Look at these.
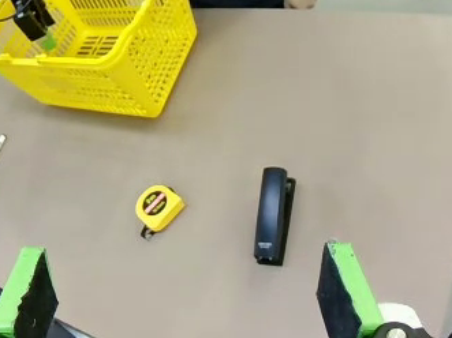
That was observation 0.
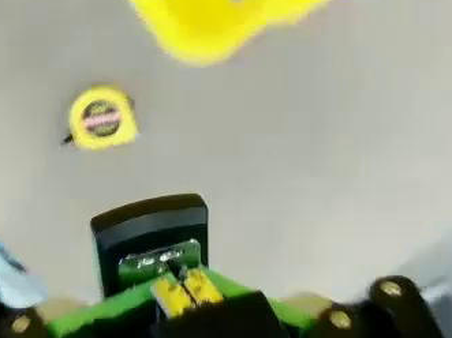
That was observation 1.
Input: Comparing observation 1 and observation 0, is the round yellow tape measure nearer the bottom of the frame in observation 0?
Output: Yes.
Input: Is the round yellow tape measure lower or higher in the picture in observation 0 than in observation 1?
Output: Lower.
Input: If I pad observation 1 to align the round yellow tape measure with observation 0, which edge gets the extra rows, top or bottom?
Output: Top.
